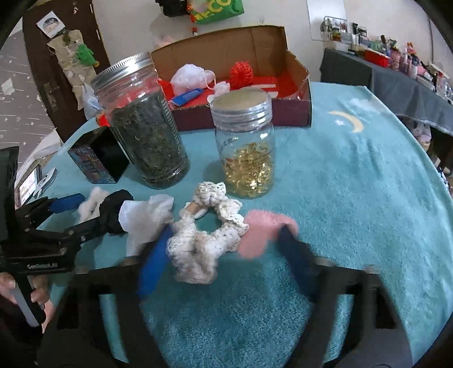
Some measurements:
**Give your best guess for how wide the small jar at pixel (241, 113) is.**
About 1.6 inches.

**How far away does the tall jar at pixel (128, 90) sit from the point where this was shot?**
Close to 4.0 inches.

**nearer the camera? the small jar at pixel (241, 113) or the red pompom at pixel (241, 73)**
The small jar is in front.

